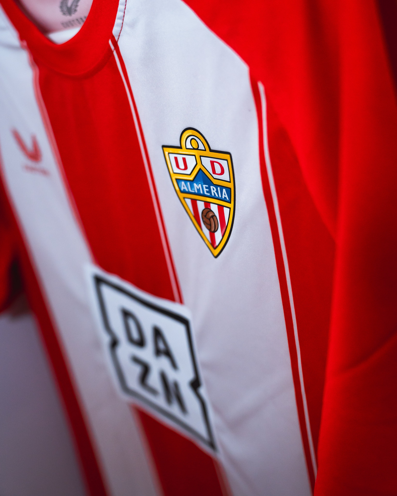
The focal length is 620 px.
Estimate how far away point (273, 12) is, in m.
0.273
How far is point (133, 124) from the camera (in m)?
0.364
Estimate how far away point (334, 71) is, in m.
0.266
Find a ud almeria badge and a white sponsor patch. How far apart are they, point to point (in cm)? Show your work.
Ud almeria badge: pixel (203, 187), depth ≈ 33.6 cm
White sponsor patch: pixel (152, 352), depth ≈ 46.7 cm
Offset in the image plane ≈ 11.8 cm
Depth offset = 46.7 − 33.6 = 13.1 cm
Distance = √(offset in the image plane² + depth offset²) = √(11.8² + 13.1²) = 17.6 cm
